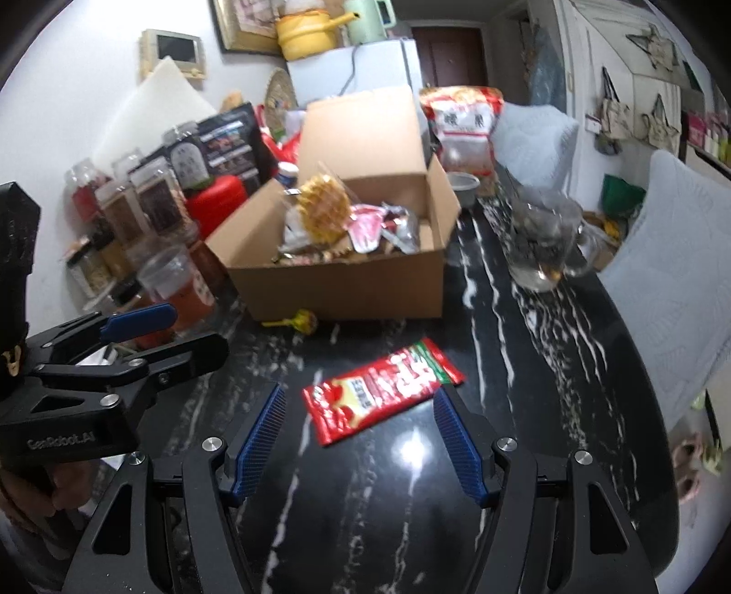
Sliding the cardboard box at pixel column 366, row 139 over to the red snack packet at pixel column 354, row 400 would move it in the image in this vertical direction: down.
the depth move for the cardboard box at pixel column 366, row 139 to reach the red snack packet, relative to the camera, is closer
